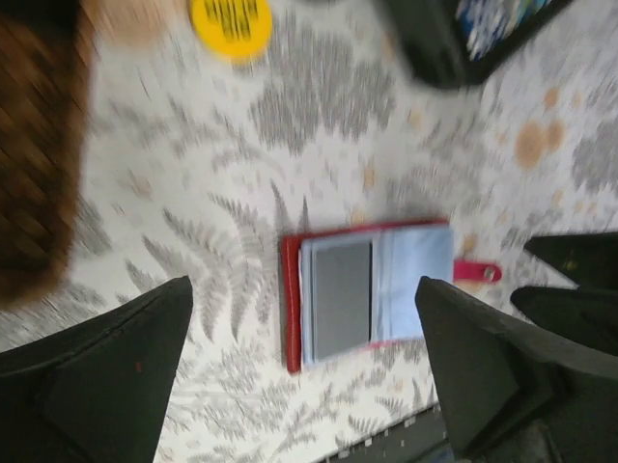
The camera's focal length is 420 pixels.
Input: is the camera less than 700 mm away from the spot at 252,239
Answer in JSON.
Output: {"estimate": true}
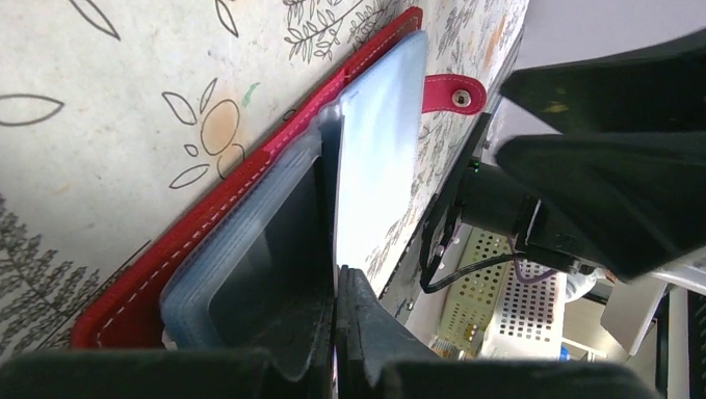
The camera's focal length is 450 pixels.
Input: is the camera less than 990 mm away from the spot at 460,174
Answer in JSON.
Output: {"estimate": true}
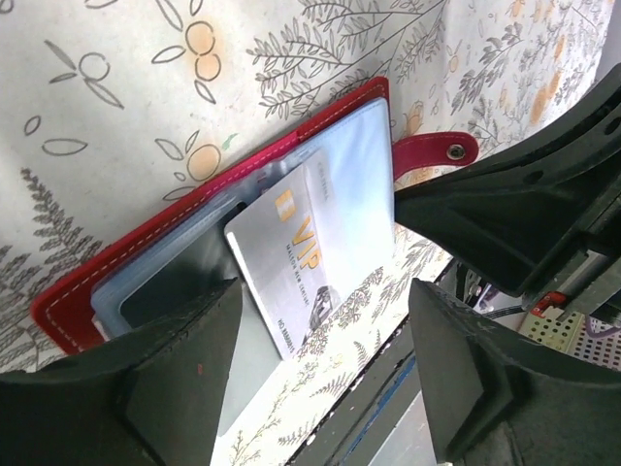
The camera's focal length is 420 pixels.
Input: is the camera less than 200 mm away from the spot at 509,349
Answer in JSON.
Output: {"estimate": true}
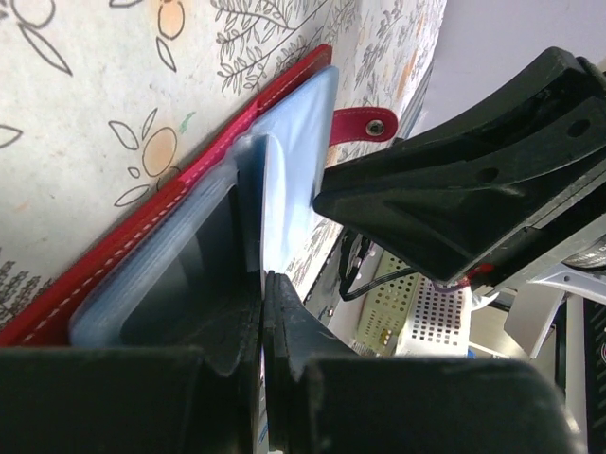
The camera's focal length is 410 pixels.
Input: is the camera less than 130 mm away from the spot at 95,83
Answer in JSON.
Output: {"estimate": true}
